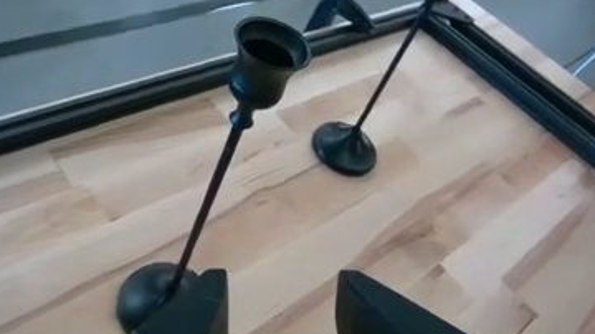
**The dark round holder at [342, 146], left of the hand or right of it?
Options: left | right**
right

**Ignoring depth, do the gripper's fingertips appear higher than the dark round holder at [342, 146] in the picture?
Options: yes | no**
no

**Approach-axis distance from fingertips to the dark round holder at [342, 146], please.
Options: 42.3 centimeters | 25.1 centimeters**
42.3 centimeters

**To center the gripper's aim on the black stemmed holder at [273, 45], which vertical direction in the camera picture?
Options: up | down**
up

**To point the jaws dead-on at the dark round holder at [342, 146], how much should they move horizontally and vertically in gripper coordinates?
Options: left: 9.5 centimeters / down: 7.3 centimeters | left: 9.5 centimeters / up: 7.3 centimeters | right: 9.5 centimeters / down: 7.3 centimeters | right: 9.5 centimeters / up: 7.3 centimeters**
right: 9.5 centimeters / down: 7.3 centimeters

